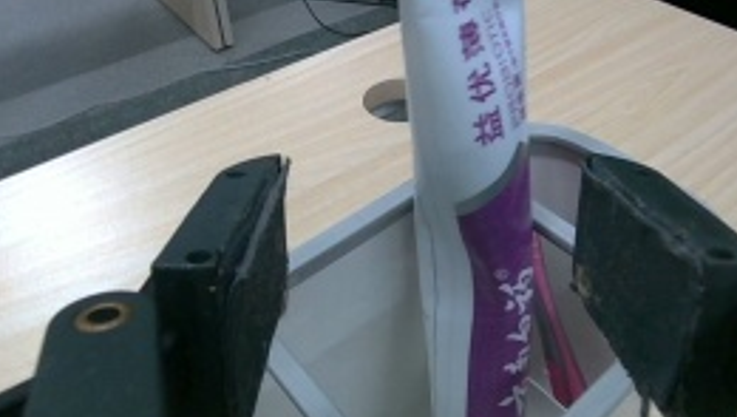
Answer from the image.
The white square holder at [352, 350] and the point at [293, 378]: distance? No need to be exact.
About 0.05 m.
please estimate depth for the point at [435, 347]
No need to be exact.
About 0.17 m.
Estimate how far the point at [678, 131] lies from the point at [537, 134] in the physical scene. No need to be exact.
About 0.22 m.
